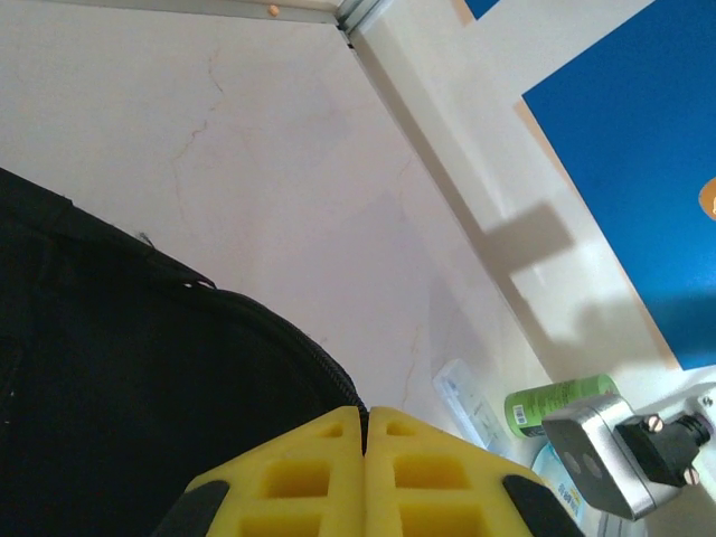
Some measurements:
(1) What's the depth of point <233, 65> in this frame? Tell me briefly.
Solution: Somewhere near 0.415 metres.
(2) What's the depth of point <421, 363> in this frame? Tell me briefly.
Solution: Somewhere near 0.429 metres.
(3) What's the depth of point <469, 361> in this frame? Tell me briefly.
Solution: Somewhere near 0.481 metres.
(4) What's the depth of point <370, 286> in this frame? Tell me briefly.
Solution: Somewhere near 0.423 metres.
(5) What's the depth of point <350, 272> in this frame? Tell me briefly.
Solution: Somewhere near 0.412 metres.
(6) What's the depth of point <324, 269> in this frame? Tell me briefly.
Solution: Somewhere near 0.393 metres.
